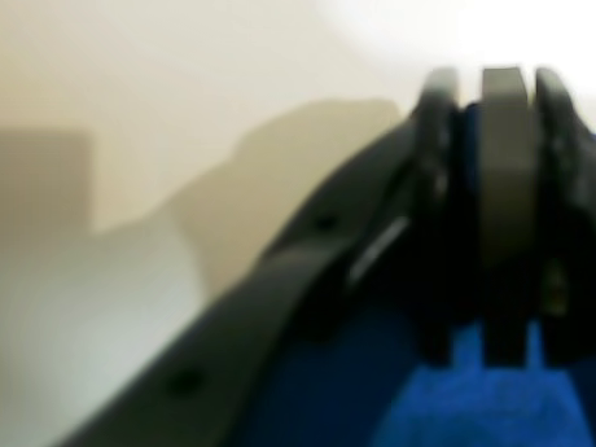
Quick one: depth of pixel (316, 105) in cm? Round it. 15
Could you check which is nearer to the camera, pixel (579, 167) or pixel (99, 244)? pixel (579, 167)
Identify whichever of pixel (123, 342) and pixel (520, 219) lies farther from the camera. pixel (123, 342)
